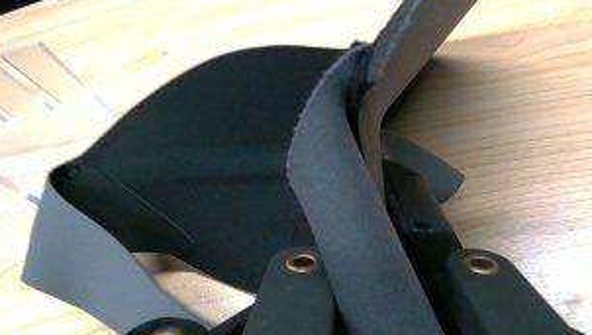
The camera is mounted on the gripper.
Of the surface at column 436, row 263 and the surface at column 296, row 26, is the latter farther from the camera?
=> yes
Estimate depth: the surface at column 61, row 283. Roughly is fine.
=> ~17 centimetres
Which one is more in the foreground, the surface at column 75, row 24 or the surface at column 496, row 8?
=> the surface at column 496, row 8
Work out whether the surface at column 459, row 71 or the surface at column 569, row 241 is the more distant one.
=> the surface at column 459, row 71
